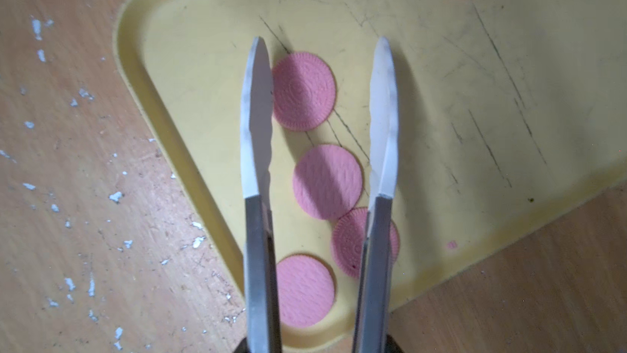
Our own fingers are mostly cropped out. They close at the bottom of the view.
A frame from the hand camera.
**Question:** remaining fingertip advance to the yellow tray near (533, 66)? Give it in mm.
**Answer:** Something like 115 millimeters.

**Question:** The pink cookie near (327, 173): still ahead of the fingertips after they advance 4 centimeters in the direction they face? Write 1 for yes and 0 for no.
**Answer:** 1

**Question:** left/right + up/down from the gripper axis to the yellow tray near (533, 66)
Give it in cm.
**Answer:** It's 13.7 centimeters right and 8.9 centimeters up in the gripper's frame.

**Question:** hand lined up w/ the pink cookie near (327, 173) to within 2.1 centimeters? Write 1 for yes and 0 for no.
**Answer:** 0

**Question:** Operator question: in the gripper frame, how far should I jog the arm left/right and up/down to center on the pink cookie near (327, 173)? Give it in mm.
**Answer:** In the gripper frame, pointing the fingers straight at the pink cookie near (327, 173) calls for a shift of 9 millimeters right and 34 millimeters up.

